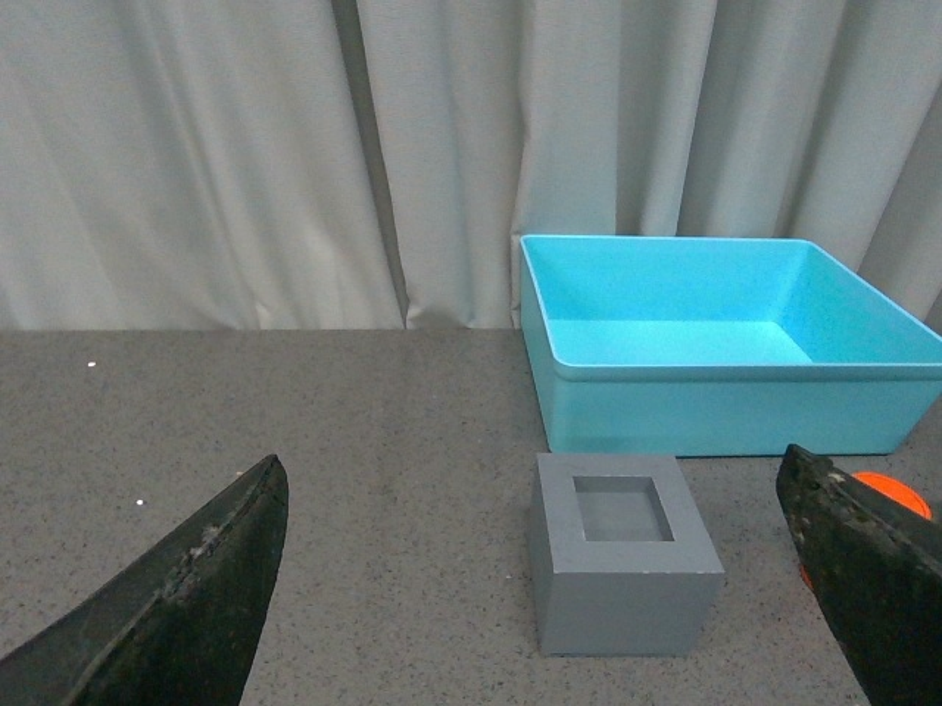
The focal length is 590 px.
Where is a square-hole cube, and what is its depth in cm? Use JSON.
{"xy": [626, 572], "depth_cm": 30.5}
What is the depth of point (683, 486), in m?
0.36
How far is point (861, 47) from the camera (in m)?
0.52
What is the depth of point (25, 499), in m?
0.43
